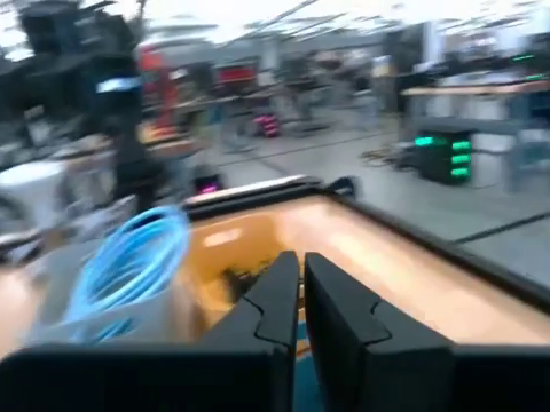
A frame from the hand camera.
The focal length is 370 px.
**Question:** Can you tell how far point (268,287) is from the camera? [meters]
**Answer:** 0.080 meters.

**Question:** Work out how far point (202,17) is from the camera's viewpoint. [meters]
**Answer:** 4.294 meters.

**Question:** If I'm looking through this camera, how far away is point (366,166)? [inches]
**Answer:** 168.5 inches.

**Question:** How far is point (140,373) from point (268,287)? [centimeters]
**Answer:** 4.8 centimeters.

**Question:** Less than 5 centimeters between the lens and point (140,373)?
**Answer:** Yes.

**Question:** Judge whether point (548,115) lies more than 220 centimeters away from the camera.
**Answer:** Yes.

